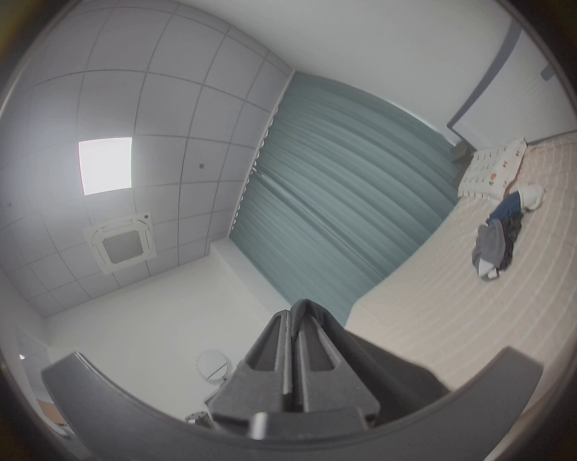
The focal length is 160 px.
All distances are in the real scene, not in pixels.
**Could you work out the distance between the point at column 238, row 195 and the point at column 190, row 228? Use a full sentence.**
The distance from the point at column 238, row 195 to the point at column 190, row 228 is 104.7 centimeters.

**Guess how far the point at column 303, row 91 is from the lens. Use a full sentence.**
The point at column 303, row 91 lies at roughly 170.3 centimeters from the camera.

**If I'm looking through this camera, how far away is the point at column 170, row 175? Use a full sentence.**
Looking through the camera, the point at column 170, row 175 is about 156.5 centimeters away.

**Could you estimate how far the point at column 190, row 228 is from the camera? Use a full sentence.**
The range from the camera to the point at column 190, row 228 is 238.6 centimeters.

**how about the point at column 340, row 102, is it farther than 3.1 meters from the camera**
no

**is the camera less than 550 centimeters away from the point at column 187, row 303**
yes

